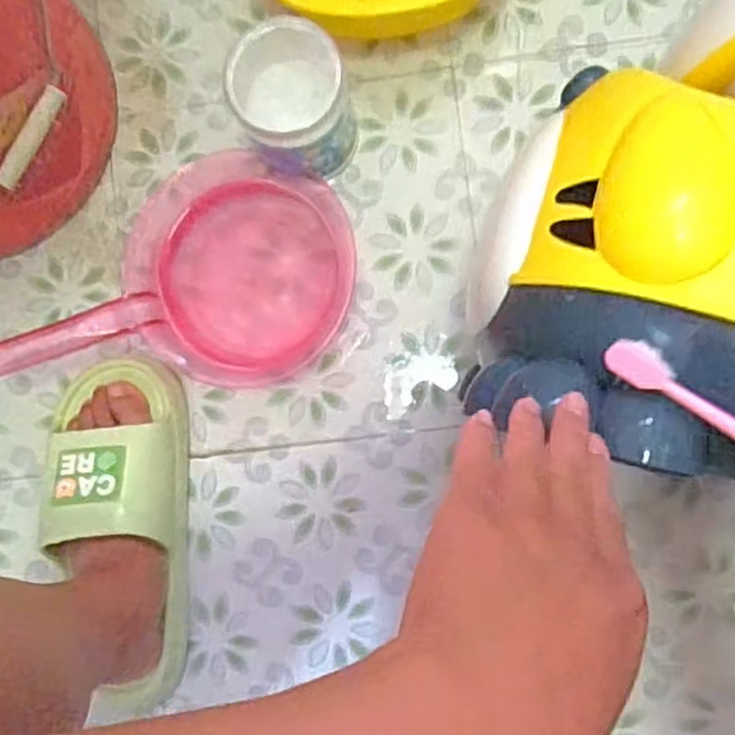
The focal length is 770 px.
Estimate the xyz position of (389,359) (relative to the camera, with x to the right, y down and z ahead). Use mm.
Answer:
(18, -7, 632)

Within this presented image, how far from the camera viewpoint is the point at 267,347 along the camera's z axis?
0.622 meters

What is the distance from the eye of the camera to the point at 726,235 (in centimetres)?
33.0

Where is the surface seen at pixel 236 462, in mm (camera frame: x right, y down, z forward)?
(-108, 78, 634)

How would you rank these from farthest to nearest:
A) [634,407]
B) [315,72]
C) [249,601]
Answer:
[249,601] > [315,72] > [634,407]

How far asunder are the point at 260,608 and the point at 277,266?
0.280 meters

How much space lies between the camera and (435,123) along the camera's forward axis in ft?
2.115

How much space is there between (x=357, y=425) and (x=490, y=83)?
1.001 ft

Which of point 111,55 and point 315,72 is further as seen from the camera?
point 111,55

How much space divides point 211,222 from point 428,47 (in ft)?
0.775

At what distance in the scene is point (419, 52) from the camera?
0.644m

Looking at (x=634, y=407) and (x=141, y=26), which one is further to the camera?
(x=141, y=26)

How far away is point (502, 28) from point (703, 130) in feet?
1.173

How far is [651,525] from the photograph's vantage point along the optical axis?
1.972ft

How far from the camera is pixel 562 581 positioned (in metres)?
0.237

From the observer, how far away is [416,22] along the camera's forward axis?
63.8cm

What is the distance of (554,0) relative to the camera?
2.110 ft

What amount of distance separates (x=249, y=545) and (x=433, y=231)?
299 millimetres

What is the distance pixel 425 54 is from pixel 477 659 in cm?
55.6

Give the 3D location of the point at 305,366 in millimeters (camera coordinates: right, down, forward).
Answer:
(-51, -1, 630)

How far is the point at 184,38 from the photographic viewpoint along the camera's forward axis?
655mm

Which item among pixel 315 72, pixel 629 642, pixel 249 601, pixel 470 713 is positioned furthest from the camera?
pixel 249 601

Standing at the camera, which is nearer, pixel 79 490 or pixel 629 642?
pixel 629 642
